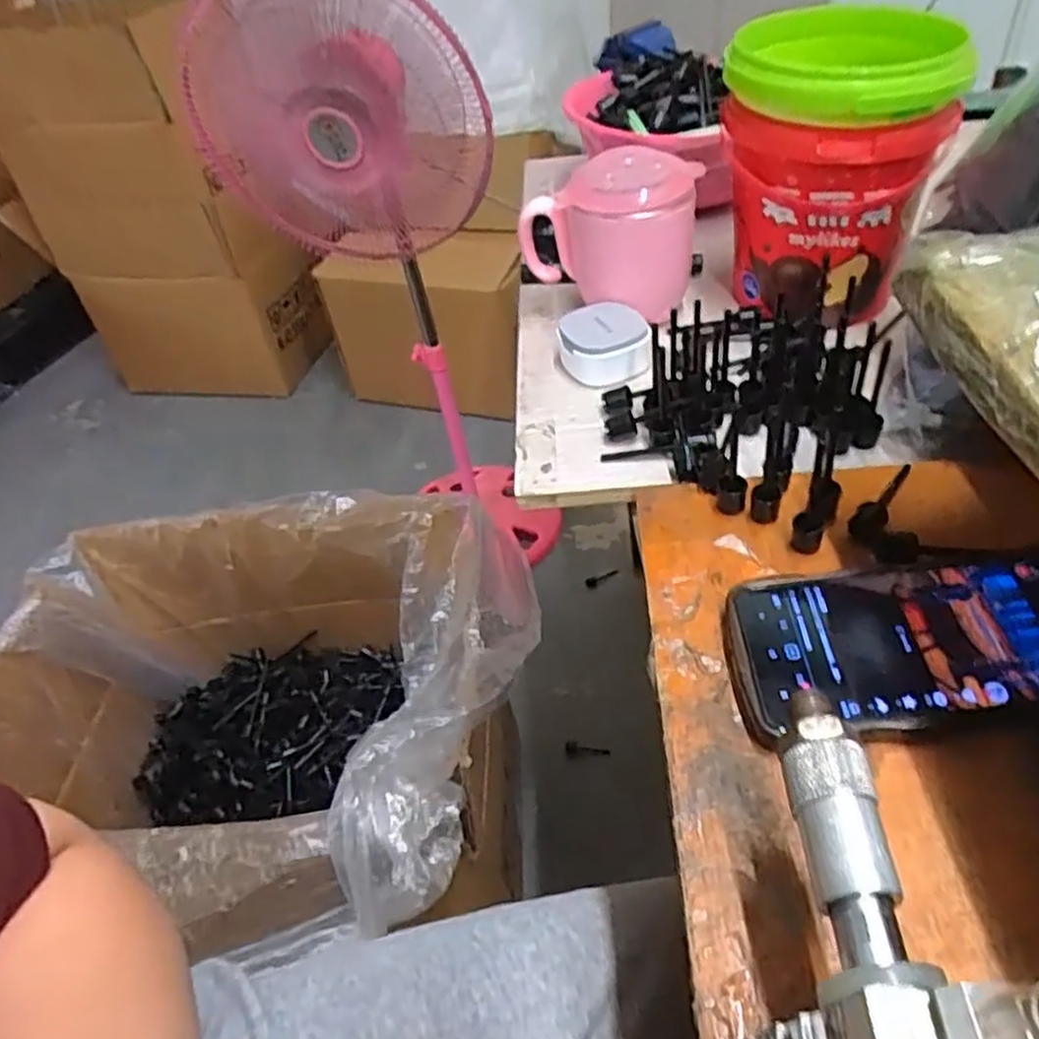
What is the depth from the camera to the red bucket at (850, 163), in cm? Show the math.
Opposite edges: (852, 3), (852, 322)
True span across the view ~ 19.9 cm
Span in pixels = 322 - 3 = 319 px
Focal length ~ 760 px
Distance = focal length * true span / span in pixels = 760 * 19.9 / 319 = 47.4 cm
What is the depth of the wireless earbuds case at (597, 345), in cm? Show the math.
Opposite edges: (556, 345), (650, 345)
True span across the view ~ 6.0 cm
Span in pixels = 650 - 556 = 94 px
Distance = focal length * true span / span in pixels = 760 * 6.0 / 94 = 48.5 cm
